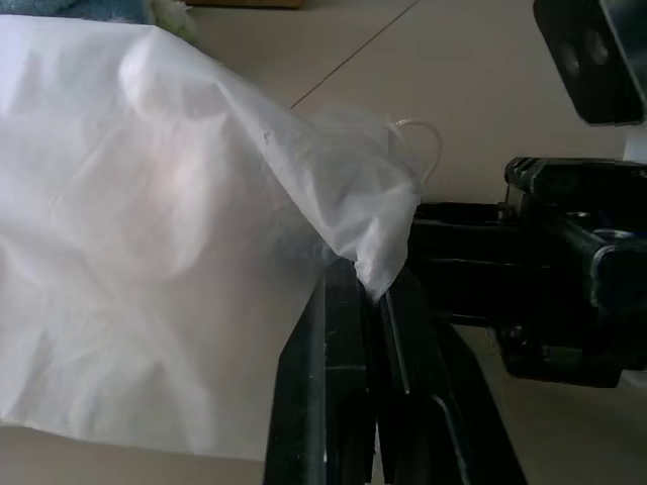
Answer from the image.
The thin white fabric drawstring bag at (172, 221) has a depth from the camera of 9.5 cm.
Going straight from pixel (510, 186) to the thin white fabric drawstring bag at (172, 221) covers 10.5 cm.
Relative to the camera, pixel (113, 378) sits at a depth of 10.0 cm.
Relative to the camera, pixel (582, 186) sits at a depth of 9.8 cm.
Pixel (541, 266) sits 9.7 cm from the camera.
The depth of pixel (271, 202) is 9.4 cm.
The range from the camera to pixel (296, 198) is 8.5 cm.
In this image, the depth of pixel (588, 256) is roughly 8.5 cm.
